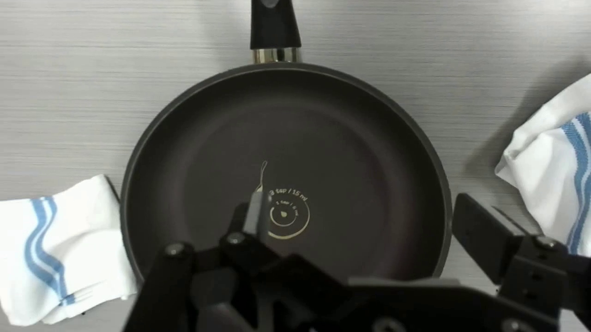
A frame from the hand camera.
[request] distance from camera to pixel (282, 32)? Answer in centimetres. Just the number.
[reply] 29.0
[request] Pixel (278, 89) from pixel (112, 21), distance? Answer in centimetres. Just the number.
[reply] 17.9
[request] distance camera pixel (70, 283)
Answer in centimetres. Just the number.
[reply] 38.4
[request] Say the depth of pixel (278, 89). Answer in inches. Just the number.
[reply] 13.3
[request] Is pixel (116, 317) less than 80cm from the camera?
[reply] yes
